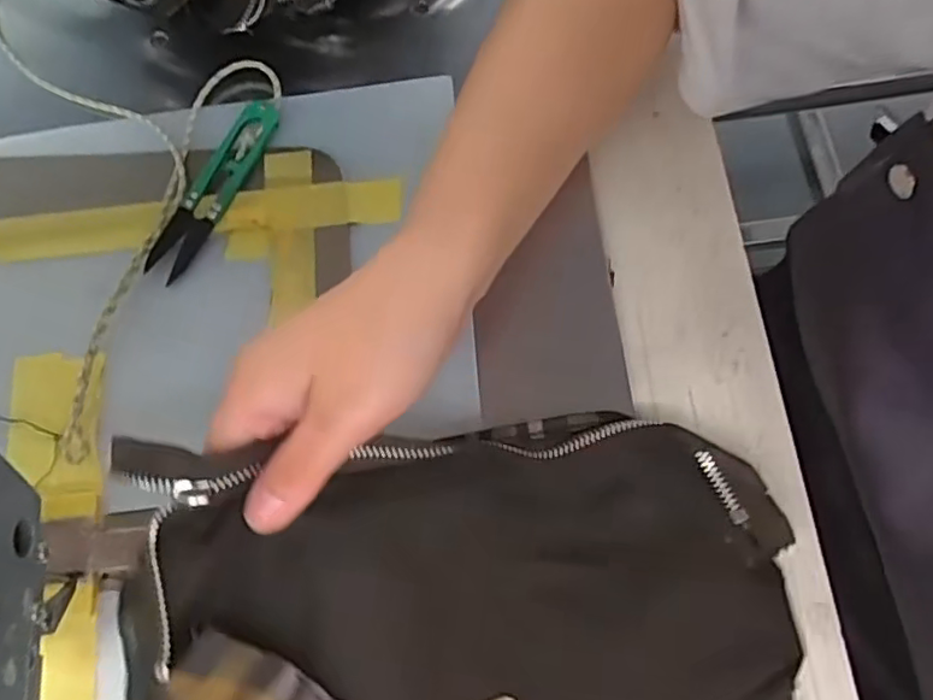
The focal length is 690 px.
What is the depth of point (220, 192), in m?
0.346
